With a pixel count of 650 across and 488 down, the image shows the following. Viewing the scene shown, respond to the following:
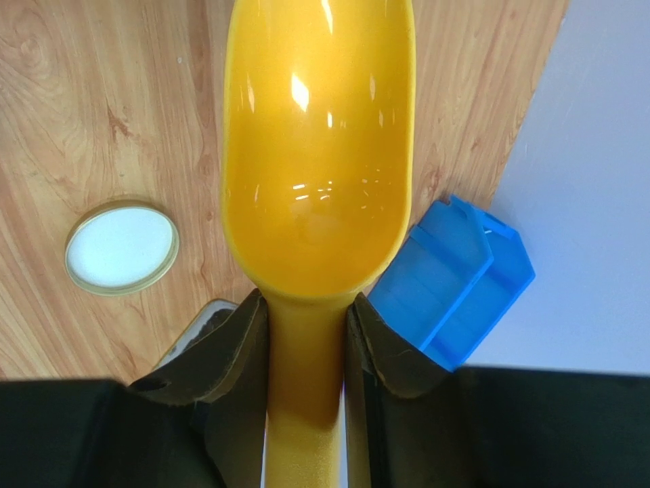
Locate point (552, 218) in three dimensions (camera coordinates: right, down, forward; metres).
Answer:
(0.305, -0.034, 0.600)

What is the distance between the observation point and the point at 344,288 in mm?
114

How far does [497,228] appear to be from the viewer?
59.8 centimetres

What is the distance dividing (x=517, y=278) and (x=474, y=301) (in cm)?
6.7

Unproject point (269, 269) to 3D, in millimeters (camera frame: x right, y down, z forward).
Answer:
(-14, 7, 113)

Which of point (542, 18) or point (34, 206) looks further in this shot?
point (542, 18)

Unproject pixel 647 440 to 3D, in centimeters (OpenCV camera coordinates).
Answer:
(2.3, 1.4, 3.2)

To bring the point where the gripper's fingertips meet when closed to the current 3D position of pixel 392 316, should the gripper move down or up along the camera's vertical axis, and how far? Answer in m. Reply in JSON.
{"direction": "down", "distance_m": 0.078}

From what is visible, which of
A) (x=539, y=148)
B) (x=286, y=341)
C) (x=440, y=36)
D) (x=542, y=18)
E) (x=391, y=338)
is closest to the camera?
(x=391, y=338)

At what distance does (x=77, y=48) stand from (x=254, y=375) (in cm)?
24.4

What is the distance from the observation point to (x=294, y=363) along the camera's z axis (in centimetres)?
11.8

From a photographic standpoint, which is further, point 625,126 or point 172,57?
point 625,126

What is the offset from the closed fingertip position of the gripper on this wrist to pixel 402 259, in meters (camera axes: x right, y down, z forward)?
(0.110, 0.004, 0.438)

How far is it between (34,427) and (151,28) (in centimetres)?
28.7

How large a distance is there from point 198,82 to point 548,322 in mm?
595

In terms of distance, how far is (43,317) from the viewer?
13.14 inches

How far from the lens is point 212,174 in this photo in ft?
1.150

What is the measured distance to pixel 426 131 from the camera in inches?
18.99

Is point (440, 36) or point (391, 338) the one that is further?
point (440, 36)

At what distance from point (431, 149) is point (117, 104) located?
34.5cm

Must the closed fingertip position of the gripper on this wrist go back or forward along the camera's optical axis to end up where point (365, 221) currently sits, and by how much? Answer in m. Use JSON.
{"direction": "back", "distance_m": 0.032}

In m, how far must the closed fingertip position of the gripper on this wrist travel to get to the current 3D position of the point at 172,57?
0.211

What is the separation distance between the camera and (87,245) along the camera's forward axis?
317mm

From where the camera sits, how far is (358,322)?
105mm

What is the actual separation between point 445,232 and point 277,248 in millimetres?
464

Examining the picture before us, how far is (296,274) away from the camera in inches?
4.46

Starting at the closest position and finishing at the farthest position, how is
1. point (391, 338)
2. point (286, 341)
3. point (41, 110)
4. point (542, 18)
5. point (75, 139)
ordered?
point (391, 338)
point (286, 341)
point (41, 110)
point (75, 139)
point (542, 18)
